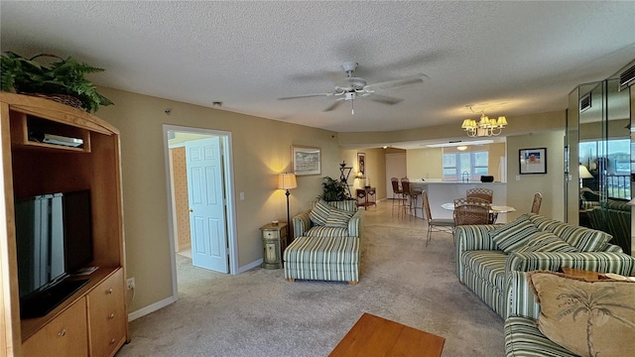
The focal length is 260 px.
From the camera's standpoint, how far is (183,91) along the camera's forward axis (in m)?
2.93

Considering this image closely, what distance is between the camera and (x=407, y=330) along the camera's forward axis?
1.79 metres

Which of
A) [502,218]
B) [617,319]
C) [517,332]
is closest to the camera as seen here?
[617,319]

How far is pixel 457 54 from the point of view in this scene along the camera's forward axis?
2170 mm

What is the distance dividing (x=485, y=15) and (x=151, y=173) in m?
3.37

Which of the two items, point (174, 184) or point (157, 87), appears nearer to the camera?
point (157, 87)

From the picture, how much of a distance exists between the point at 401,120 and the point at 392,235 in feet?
8.06

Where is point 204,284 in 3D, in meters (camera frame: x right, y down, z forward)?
(-1.54, 1.45, 3.62)

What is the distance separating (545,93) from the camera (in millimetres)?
3477

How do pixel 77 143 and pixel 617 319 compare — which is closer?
pixel 617 319

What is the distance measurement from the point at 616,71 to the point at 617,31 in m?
1.26

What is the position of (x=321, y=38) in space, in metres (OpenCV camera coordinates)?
(0.03, -0.98, 1.84)

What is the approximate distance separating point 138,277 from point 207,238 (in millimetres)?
1321

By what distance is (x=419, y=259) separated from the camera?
4.25m

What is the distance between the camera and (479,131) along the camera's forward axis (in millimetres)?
4477

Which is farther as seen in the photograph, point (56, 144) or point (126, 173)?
point (126, 173)

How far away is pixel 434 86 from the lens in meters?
3.05

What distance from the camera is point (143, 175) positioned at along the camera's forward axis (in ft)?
9.66

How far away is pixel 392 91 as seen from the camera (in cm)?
323

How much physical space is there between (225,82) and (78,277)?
81.3 inches

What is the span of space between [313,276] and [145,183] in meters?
2.30

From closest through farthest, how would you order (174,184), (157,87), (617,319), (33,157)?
(617,319) < (33,157) < (157,87) < (174,184)

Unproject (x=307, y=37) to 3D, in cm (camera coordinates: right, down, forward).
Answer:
(-7, -97, 182)
